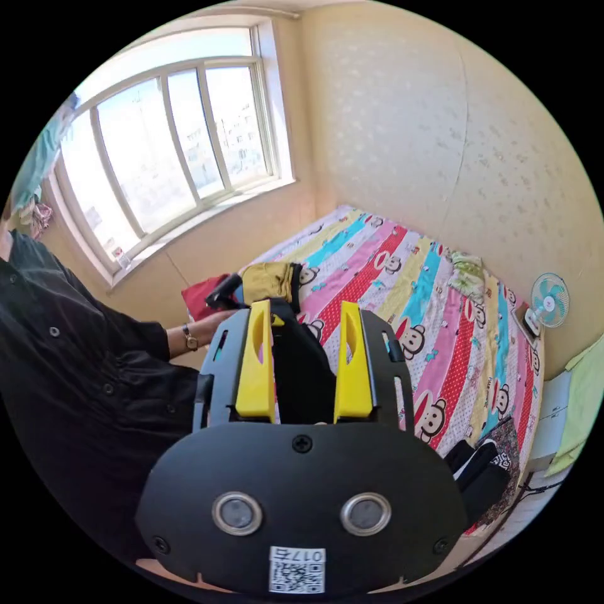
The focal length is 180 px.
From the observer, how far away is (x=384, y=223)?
1.361m

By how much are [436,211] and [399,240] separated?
0.447 m

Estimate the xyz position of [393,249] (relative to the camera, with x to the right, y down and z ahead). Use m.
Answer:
(0.657, -0.423, 1.132)

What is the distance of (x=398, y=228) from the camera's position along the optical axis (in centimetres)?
131.5

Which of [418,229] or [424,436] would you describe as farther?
[418,229]

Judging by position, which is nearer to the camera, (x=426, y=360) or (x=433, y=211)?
(x=426, y=360)

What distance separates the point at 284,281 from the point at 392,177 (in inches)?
52.46

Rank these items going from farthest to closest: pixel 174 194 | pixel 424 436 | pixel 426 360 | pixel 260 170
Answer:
pixel 260 170 → pixel 174 194 → pixel 426 360 → pixel 424 436

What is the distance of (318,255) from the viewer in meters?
1.105

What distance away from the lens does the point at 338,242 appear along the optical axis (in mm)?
1194

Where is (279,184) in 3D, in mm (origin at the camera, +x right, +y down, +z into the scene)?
(-225, -1172, 1425)

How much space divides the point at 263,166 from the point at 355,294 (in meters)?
1.678

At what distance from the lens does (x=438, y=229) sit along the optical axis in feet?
3.735

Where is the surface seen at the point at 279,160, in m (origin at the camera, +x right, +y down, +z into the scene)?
(-0.246, -1.535, 1.436)

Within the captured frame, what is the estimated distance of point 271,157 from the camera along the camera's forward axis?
141.8 centimetres

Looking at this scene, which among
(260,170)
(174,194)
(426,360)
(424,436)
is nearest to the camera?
(424,436)

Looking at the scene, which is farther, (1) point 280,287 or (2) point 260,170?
(2) point 260,170

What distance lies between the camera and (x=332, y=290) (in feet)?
2.996

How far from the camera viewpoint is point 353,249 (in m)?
1.133

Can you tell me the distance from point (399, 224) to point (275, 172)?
1.373 m

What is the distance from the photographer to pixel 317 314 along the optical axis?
0.832 meters

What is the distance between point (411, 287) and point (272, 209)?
4.546ft

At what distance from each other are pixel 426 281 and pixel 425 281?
0.040 ft
